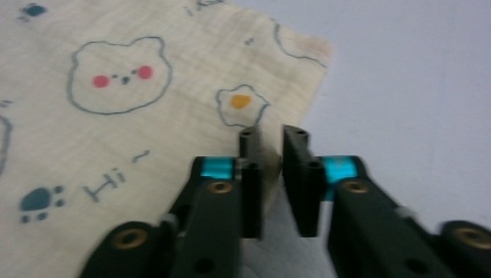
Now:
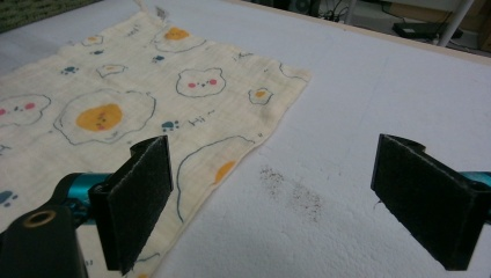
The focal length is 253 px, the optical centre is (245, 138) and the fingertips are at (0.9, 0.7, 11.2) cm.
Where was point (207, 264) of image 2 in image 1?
out of view
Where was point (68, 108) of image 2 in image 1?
out of view
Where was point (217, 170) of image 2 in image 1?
out of view
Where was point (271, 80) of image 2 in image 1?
[259, 65]
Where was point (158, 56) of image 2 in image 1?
[33, 5]
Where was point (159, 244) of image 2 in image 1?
out of view
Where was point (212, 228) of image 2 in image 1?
out of view
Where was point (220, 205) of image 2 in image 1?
out of view
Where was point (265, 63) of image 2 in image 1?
[248, 22]
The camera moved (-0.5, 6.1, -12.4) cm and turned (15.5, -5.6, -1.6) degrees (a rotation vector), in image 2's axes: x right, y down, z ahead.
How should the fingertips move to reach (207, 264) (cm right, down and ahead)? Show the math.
Match in image 1: out of view, so can't triangulate
Depth by eye ≈ 14.1 cm
Right of the camera = (x - centre x) × depth / focal length = (207 - 245) × 14.1 / 253 = -2.1 cm
Down from the camera = (y - centre y) × depth / focal length = (264 - 138) × 14.1 / 253 = 7.0 cm
From the fingertips = (right, down, depth) - fingertips = (-2.1, 7.0, 14.1) - (0.9, 0.7, 11.2) = (-3.0, 6.3, 2.9) cm
Would the fingertips close on that exact spot? no
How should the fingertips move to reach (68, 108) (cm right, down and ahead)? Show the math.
Match in image 1: out of view, so can't triangulate
Depth by eye ≈ 23.5 cm
Right of the camera ≈ -16.6 cm
Down from the camera ≈ -2.9 cm
From the fingertips = (right, down, depth) - fingertips = (-16.6, -2.9, 23.5) - (0.9, 0.7, 11.2) = (-17.5, -3.6, 12.3) cm
Would the fingertips close on that exact spot? no
